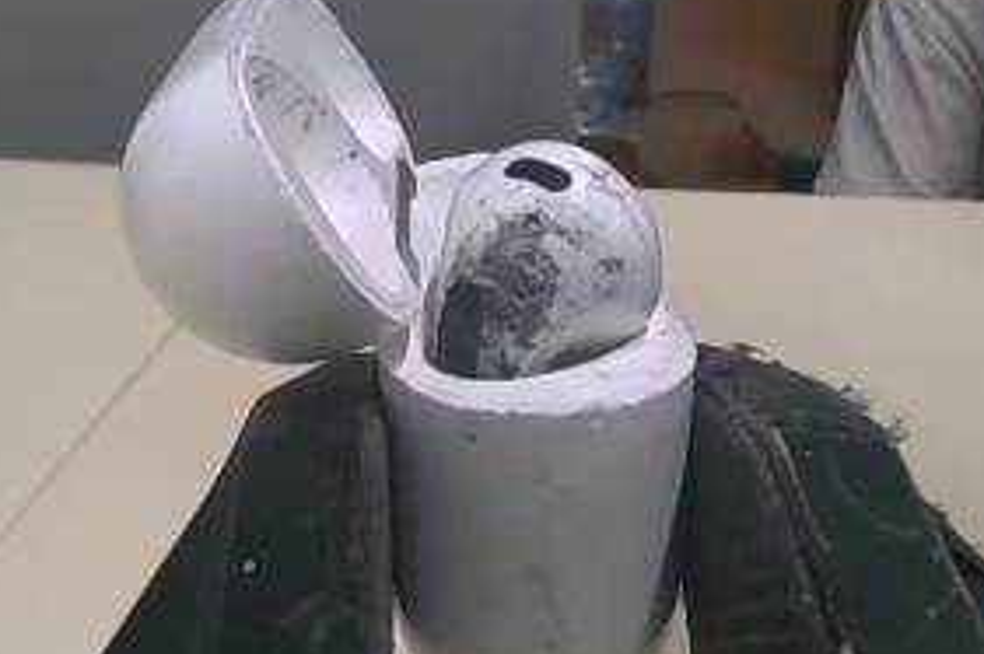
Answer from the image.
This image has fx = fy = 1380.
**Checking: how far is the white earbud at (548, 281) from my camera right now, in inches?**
3 in.

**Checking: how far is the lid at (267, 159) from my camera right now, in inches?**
3 in.

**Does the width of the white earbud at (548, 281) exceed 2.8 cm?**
No.

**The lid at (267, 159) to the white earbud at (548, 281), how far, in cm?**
2 cm.

